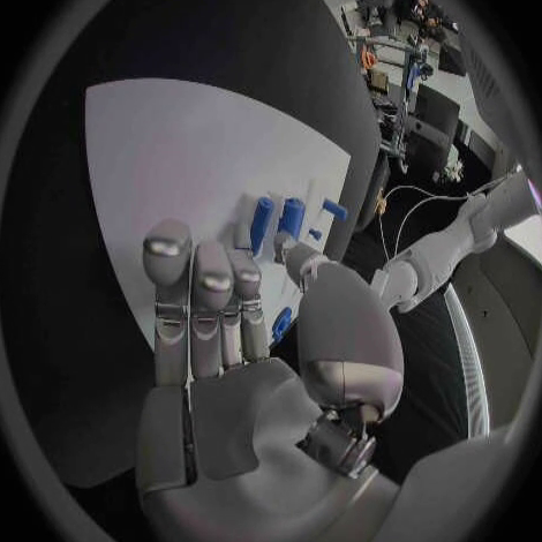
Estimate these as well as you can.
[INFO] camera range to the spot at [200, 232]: 11.8 cm
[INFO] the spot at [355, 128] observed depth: 24.9 cm
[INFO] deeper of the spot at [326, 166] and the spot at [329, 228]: the spot at [329, 228]
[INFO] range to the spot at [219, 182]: 11.2 cm
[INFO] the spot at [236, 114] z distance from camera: 9.4 cm
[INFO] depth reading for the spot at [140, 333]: 10.8 cm
